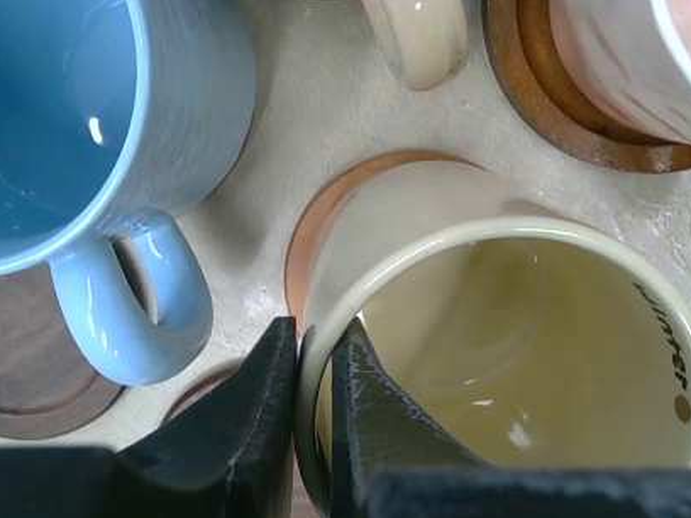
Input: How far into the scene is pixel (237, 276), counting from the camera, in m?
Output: Pixel (237, 276) sits about 0.235 meters away.
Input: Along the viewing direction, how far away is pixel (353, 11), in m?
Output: Depth: 0.214 meters.
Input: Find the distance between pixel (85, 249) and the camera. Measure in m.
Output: The depth is 0.149 meters.
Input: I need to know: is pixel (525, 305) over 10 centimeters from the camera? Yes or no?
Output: yes
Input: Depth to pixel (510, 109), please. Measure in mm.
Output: About 219 millimeters.
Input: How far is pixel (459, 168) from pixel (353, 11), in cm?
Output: About 6.6 centimeters apart.
